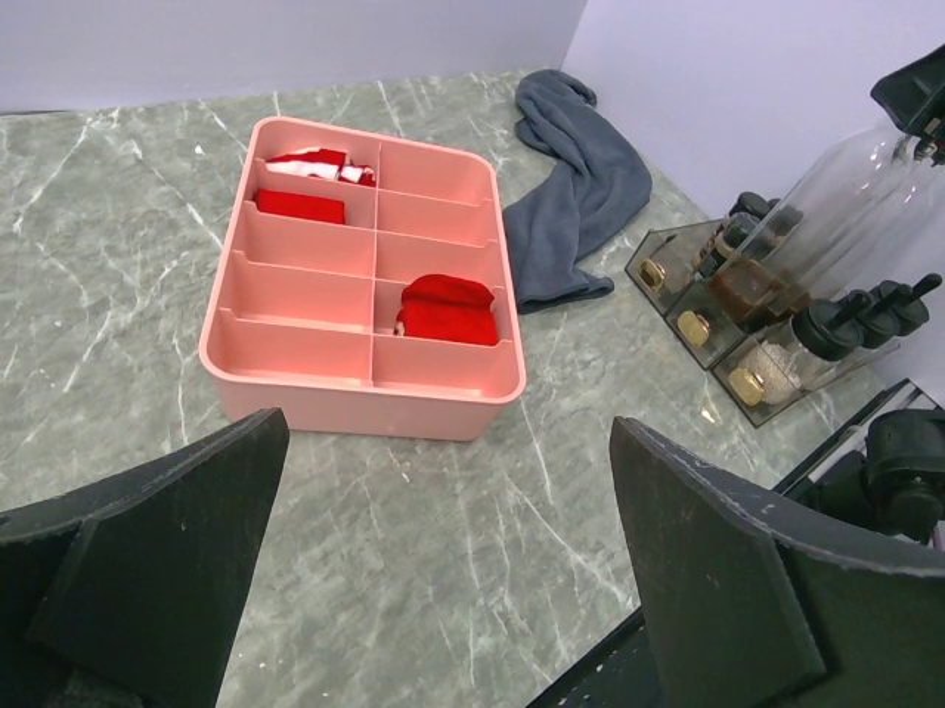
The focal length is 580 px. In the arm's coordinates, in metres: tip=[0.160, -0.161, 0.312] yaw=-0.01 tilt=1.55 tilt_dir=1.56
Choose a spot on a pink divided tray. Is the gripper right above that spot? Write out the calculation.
Pink divided tray: pixel (297, 338)
Going straight down, the gripper lands at: (329, 656)
Gap right in the image ≈ -0.064 m
Gap up in the image ≈ 0.208 m
Image right, in the arm's axes = (cos(yaw), sin(yaw)) = (cos(-0.01), sin(-0.01)) = (1.000, -0.010)
Image up, in the arm's axes = (-sin(yaw), cos(yaw)) = (0.010, 1.000)
Move = gap right * image right + gap up * image up = -0.064 * (1.000, -0.010) + 0.208 * (0.010, 1.000) = (-0.062, 0.209) m
Target = tip + move = (0.160, -0.161) + (-0.062, 0.209) = (0.098, 0.048) m
Distance to move = sqrt((-0.062)^2 + 0.209^2) = 0.218 m
Lined up (within 0.02 m)? 0.218 >= 0.02, so no
